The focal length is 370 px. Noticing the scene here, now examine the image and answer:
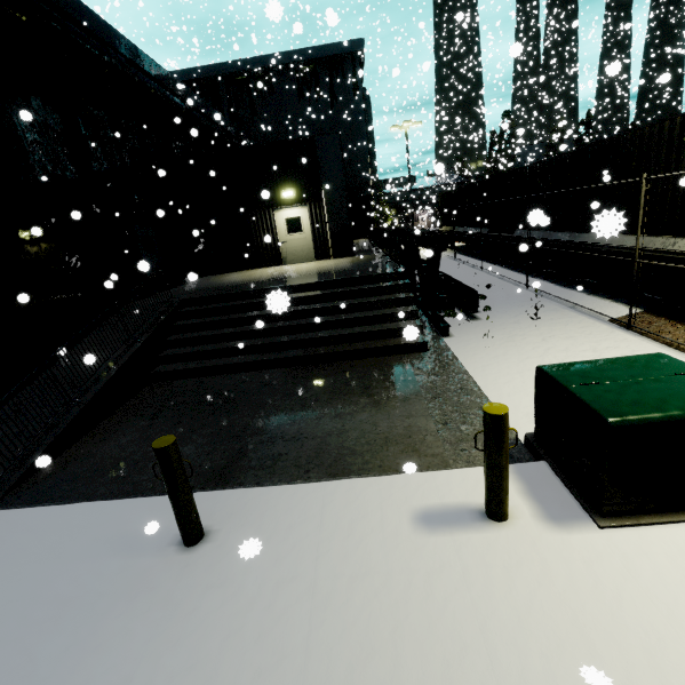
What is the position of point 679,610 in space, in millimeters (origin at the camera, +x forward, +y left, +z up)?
(2613, -2360, -1868)

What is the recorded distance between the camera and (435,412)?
18.7 feet

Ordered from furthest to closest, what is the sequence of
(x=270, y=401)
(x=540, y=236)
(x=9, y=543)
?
(x=540, y=236), (x=270, y=401), (x=9, y=543)

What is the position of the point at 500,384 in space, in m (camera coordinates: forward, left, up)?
(6.44, -2.76, -0.73)

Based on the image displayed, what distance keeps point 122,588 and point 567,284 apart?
13322mm

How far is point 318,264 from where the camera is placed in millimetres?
14851

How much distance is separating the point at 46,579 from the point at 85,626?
87 centimetres

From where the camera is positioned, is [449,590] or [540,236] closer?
[449,590]

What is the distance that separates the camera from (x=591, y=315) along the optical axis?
9.35m

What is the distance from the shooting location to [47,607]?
3.28 meters

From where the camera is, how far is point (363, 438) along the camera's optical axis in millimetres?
5263

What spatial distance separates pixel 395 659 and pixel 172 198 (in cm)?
1766

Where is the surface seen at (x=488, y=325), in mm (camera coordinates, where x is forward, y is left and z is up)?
(9651, -3856, 467)

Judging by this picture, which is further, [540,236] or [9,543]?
[540,236]

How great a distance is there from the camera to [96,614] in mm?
3163

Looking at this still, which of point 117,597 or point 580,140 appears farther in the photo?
point 580,140

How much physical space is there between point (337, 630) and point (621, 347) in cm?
743

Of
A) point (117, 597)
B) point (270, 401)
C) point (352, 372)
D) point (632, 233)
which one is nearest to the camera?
point (117, 597)

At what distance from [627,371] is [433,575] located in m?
2.83

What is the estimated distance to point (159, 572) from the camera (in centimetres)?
347

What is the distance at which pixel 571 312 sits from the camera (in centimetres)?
976

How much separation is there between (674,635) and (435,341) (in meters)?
6.63

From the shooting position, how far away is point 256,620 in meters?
2.93
